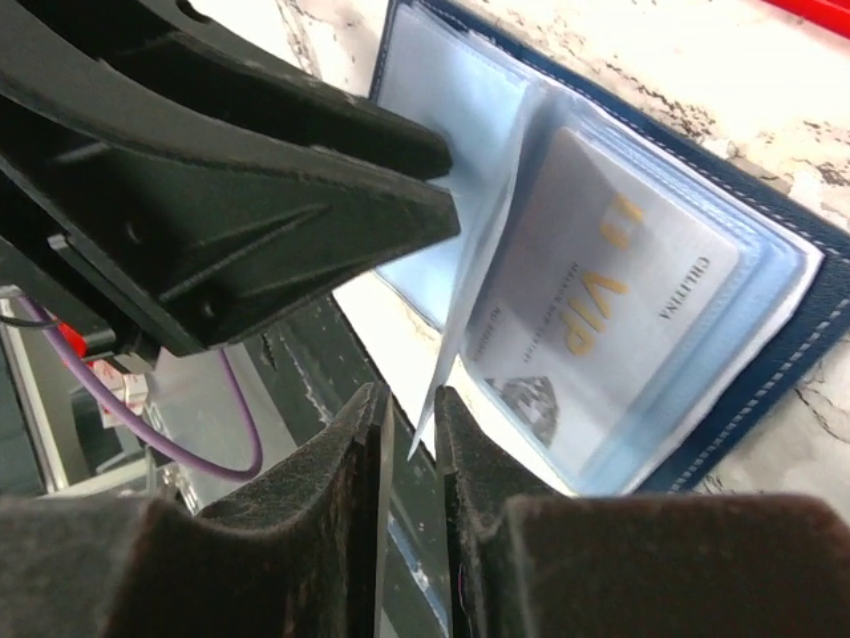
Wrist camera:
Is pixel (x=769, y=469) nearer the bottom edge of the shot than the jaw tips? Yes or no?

yes

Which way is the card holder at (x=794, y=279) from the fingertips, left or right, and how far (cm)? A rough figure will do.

right 8 centimetres

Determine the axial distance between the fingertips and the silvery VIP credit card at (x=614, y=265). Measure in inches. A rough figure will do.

about 1 inch

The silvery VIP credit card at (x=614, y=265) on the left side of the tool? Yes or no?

no

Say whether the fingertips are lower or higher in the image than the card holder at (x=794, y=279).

lower

